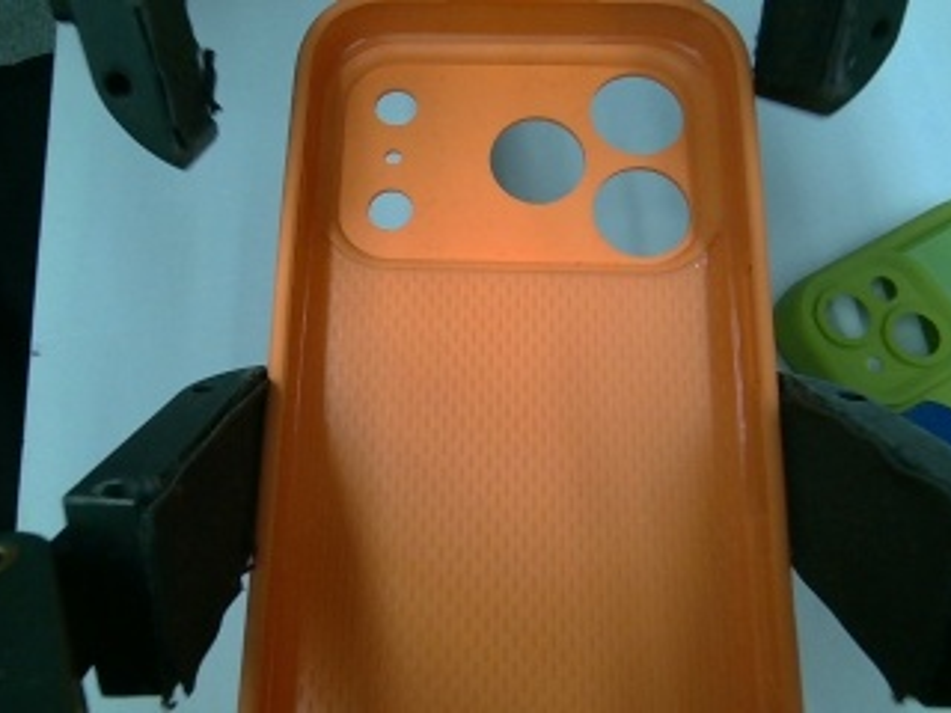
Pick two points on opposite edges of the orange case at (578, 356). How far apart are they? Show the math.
Real span ≈ 6.8 cm
Opposite edges: (271, 356), (771, 356)
Span in pixels = 771 - 271 = 500 px
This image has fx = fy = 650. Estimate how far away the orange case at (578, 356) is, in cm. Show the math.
Depth = focal length * real span / span in pixels = 650 * 6.8 / 500 = 8.8 cm
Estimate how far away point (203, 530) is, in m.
0.069
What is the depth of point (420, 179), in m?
0.101
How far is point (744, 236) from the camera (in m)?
0.092
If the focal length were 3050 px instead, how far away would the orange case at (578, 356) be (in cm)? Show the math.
Depth = focal length * real span / span in pixels = 3050 * 6.8 / 500 = 41.5 cm
